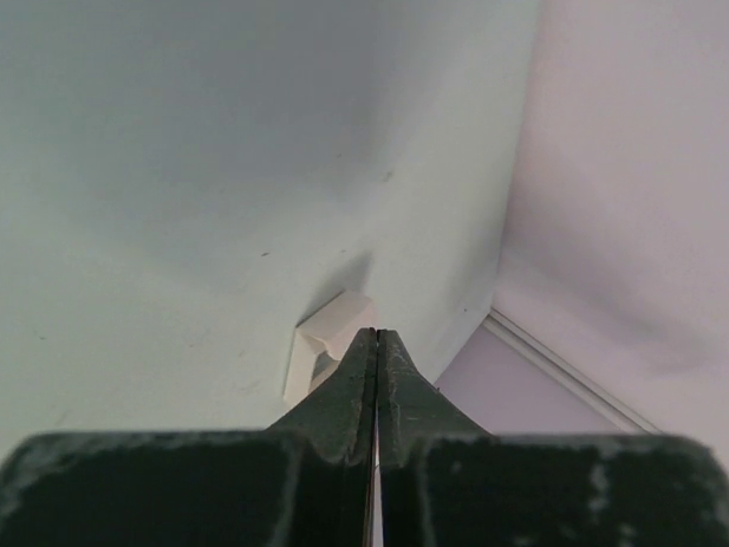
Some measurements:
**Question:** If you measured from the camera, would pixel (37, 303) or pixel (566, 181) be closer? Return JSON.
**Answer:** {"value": "pixel (37, 303)"}

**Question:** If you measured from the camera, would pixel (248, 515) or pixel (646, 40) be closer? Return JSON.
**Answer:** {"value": "pixel (248, 515)"}

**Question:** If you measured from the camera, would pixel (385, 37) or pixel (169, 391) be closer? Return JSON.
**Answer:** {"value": "pixel (385, 37)"}

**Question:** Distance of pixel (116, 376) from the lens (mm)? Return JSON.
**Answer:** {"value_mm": 117}

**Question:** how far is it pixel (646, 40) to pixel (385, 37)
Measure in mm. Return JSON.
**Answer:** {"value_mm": 107}

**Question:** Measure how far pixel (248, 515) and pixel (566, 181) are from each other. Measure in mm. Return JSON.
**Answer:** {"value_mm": 288}

